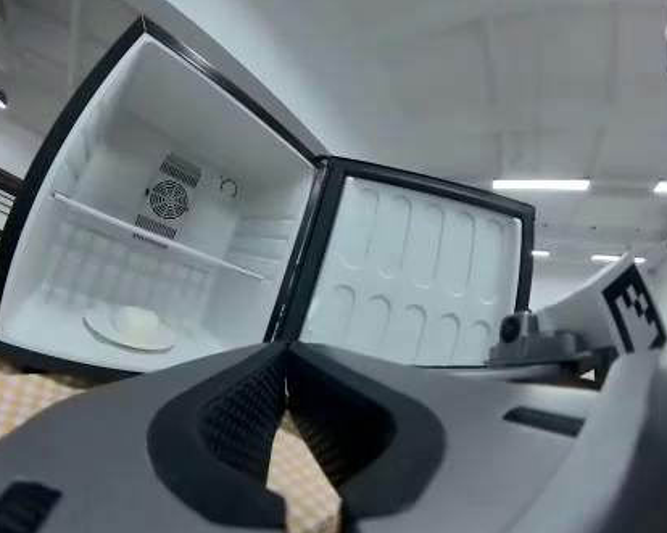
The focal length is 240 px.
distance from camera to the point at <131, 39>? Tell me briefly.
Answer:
Approximately 15.1 centimetres.
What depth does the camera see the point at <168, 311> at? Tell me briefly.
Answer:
45.3 centimetres.
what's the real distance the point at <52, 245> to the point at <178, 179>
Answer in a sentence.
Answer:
I get 28.3 centimetres.
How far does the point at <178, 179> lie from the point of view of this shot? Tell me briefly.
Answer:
About 42.2 centimetres from the camera.
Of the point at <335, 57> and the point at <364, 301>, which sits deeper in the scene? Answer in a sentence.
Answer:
The point at <335, 57> is the more distant one.
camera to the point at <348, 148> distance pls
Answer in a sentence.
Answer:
The depth is 222.3 centimetres.
